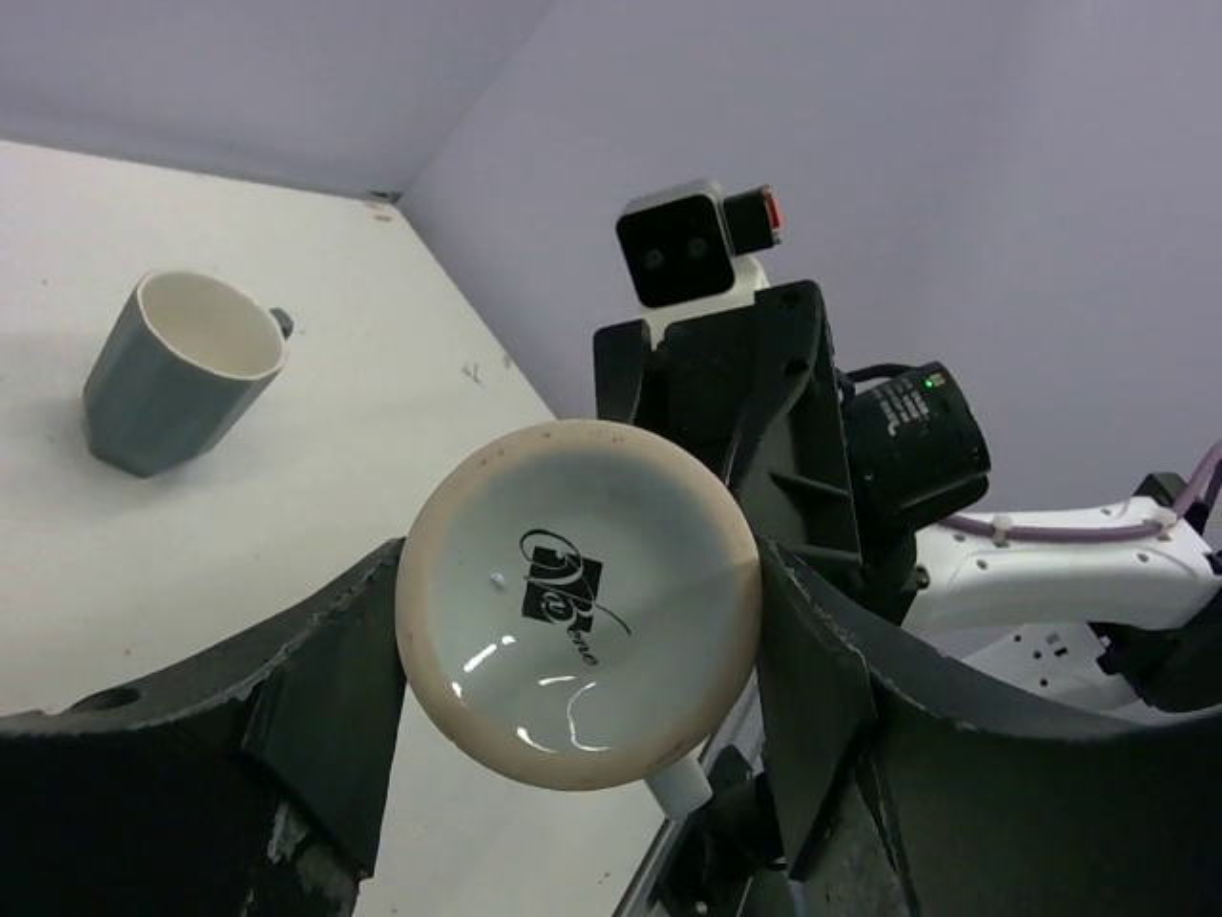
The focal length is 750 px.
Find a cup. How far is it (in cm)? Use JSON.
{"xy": [155, 419], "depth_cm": 40.6}
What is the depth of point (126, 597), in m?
0.40
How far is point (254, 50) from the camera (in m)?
0.64
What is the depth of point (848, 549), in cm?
23.1
